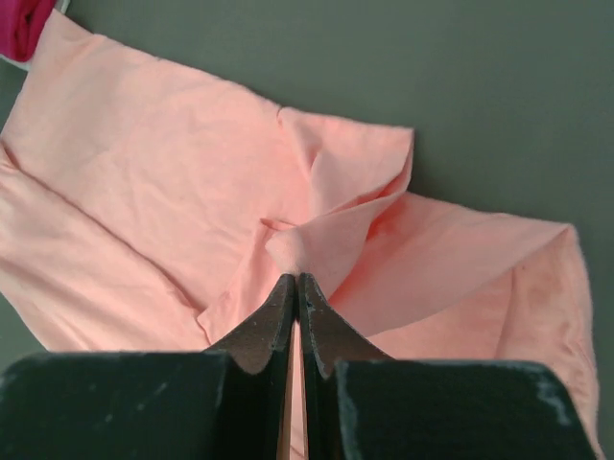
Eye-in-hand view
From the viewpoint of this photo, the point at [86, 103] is 417 mm away.
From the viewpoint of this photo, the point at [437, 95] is 261 mm away.
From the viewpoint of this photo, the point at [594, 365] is 200 mm away.
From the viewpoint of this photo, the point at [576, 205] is 217 mm away.
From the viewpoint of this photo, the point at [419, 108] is 264 mm away.
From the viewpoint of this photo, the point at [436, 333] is 233 mm away.
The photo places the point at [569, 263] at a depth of 211 mm.
